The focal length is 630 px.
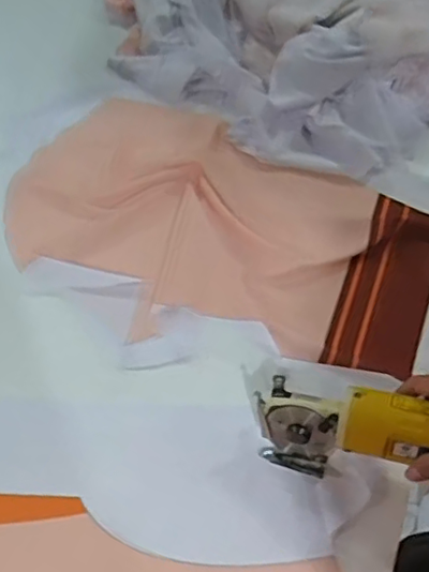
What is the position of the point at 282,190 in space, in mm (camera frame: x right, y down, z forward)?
(80, -112, 790)

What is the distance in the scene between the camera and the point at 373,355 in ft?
2.239

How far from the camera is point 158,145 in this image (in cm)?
81.2

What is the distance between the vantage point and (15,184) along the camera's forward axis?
30.05 inches

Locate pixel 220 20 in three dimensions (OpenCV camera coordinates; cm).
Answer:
(0.5, -34.5, 88.9)

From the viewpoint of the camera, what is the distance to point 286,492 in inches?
24.16

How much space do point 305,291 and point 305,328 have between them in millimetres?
45

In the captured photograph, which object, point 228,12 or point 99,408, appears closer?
point 99,408

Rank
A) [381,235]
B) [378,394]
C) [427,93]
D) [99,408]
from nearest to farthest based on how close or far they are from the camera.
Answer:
[378,394] < [99,408] < [381,235] < [427,93]

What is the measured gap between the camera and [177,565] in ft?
1.861

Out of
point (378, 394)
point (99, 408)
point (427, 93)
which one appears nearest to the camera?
point (378, 394)

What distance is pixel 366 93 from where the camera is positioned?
0.830 metres

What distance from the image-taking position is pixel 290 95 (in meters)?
0.830

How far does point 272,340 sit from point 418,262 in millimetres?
195

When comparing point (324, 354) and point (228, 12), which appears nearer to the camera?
point (324, 354)

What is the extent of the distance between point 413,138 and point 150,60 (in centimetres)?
36.1

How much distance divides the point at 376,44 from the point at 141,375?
19.48 inches

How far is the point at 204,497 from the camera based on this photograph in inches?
24.39

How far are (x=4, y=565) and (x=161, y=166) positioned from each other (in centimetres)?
48.7

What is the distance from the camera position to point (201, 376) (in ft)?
2.202

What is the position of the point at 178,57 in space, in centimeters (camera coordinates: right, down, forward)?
(-5.0, -30.1, 88.8)

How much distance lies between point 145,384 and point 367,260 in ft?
0.951

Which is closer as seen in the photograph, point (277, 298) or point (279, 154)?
point (277, 298)
